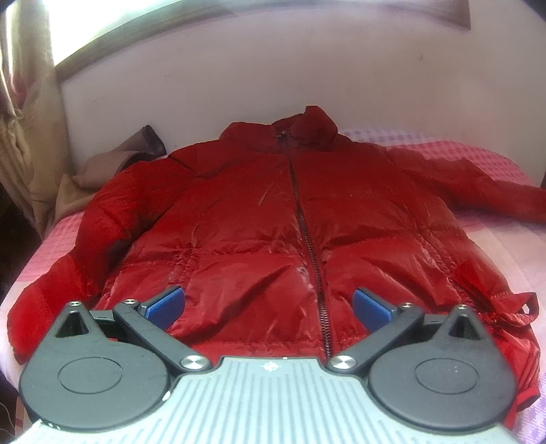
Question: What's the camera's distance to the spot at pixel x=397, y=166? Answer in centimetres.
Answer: I'd estimate 39.1 centimetres.

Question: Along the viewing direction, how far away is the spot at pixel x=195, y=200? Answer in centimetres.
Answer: Approximately 36.6 centimetres.

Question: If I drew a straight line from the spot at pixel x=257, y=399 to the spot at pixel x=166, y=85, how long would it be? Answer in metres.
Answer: Estimated: 0.654 metres.

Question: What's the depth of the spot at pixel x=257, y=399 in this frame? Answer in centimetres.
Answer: The spot at pixel x=257, y=399 sits about 4.7 centimetres away.

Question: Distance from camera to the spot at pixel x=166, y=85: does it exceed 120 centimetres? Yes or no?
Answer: no

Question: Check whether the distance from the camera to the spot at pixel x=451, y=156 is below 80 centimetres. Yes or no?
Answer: yes

